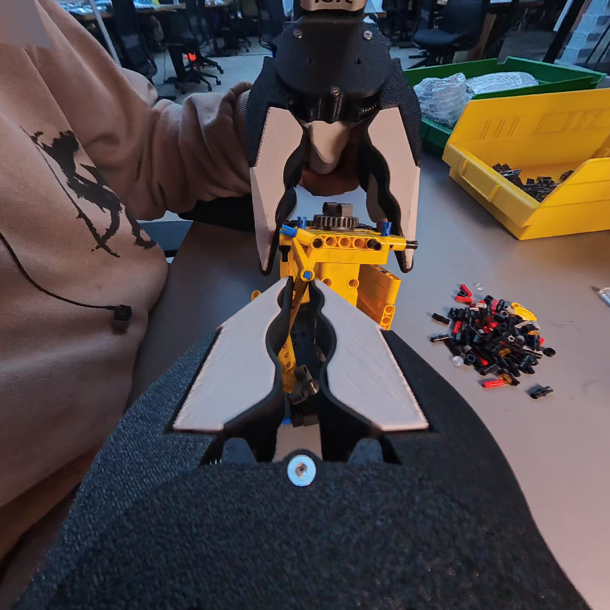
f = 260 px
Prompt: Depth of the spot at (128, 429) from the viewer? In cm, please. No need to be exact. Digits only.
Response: 6

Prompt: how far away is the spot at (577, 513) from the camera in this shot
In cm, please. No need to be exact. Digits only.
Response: 16

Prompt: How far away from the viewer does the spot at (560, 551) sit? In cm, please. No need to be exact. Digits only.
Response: 15

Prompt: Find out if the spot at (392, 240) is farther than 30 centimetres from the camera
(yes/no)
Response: no

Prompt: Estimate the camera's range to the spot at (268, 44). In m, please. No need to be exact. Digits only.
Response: 3.00

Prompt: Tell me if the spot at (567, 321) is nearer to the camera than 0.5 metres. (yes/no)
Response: yes

